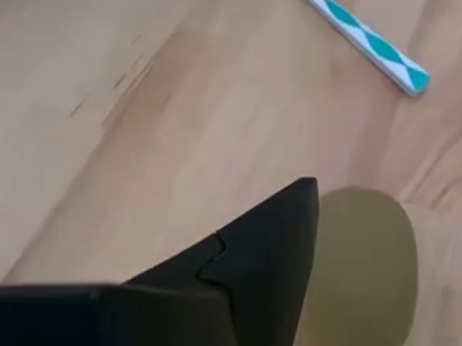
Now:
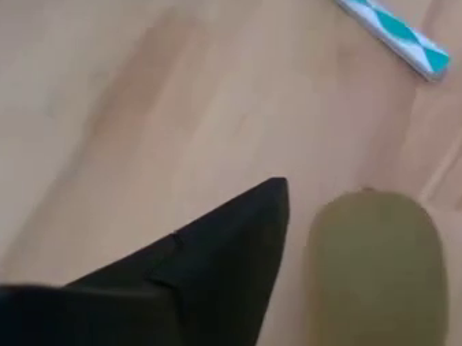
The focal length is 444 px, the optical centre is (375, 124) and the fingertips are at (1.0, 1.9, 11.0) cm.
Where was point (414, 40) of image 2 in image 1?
[399, 60]
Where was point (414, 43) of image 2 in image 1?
[399, 62]
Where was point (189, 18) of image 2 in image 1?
[200, 31]
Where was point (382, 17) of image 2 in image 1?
[371, 39]
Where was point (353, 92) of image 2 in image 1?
[344, 103]
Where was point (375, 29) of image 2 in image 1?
[364, 49]
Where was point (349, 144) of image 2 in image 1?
[339, 148]
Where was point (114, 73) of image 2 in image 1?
[130, 79]
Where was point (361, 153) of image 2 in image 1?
[349, 157]
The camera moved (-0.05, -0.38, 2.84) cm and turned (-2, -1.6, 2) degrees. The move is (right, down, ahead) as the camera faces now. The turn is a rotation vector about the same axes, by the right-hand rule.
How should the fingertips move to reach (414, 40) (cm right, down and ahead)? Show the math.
In image 1: (399, 60)
Lens distortion: small
Corrected for the turn = (399, 60) rotated by (2, 1.6, -2) degrees = (409, 43)
Shift in x = 409 - 414 = -5 px, too small to triangulate
Estimated depth: about 22.4 cm
Right of the camera = (x - centre x) * depth / focal length = (414 - 375) * 22.4 / 444 = 2.0 cm
Down from the camera = (y - centre y) * depth / focal length = (40 - 124) * 22.4 / 444 = -4.2 cm
Offset = (right, down, depth) - fingertips = (2.0, -4.2, 22.4) - (1.0, 1.9, 11.0) = (1.0, -6.1, 11.4) cm
Between the fingers? no
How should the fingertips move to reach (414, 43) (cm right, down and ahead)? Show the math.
In image 1: (399, 62)
Lens distortion: small
Corrected for the turn = (399, 62) rotated by (2, 1.6, -2) degrees = (409, 45)
Shift in x = 409 - 414 = -5 px, too small to triangulate
Estimated depth: about 22.3 cm
Right of the camera = (x - centre x) * depth / focal length = (414 - 375) * 22.3 / 444 = 2.0 cm
Down from the camera = (y - centre y) * depth / focal length = (43 - 124) * 22.3 / 444 = -4.1 cm
Offset = (right, down, depth) - fingertips = (2.0, -4.1, 22.3) - (1.0, 1.9, 11.0) = (1.0, -6.0, 11.3) cm
Between the fingers? no
